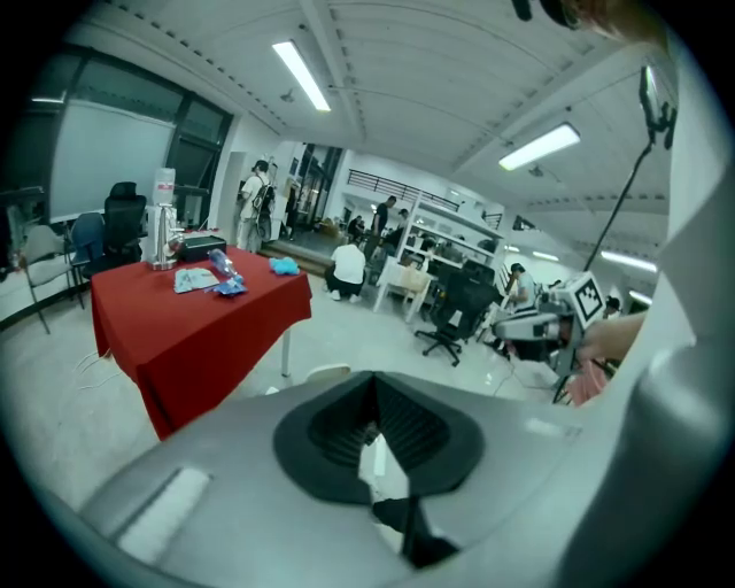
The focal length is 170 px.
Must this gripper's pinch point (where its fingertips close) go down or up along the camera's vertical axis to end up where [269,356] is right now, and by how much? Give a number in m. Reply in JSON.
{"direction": "down", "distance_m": 0.491}

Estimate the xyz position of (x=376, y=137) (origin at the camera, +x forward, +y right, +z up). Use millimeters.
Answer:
(2773, 157, 2966)

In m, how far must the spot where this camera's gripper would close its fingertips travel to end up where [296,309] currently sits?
0.861

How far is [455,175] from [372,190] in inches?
98.98

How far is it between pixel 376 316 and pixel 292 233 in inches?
136.65

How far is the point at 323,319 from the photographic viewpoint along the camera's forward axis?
76.41 inches

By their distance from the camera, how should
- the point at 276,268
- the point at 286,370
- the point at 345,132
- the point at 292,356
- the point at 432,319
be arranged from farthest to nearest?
the point at 345,132 → the point at 432,319 → the point at 292,356 → the point at 286,370 → the point at 276,268

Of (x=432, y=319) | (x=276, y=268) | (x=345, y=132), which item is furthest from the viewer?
(x=345, y=132)

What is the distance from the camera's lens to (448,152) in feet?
8.100

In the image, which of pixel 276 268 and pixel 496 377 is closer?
pixel 276 268

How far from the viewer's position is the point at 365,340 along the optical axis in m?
1.818

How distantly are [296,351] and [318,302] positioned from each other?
983mm

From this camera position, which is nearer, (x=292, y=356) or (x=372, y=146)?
(x=292, y=356)

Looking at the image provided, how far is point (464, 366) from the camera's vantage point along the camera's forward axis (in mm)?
1810

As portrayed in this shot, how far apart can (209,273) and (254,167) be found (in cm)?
262.9

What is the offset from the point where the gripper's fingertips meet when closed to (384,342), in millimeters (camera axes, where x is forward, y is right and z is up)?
(1758, 170, -560)

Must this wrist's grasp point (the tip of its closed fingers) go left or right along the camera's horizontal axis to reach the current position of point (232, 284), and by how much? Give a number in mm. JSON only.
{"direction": "left", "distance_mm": 490}

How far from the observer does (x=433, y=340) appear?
2.207 meters

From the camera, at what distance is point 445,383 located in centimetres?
149.0

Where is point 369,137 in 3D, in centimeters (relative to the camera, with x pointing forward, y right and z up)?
(283.7, 2.2, 303.2)

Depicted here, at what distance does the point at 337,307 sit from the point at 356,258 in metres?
0.706

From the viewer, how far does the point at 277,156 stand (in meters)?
3.162

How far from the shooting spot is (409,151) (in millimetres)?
2868

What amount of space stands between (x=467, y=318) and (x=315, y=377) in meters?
1.618

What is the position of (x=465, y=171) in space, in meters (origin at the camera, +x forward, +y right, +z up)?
(2.845, 1.971, 2.351)

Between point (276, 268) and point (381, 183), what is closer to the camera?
point (276, 268)

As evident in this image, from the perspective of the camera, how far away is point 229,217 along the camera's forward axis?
7.628ft
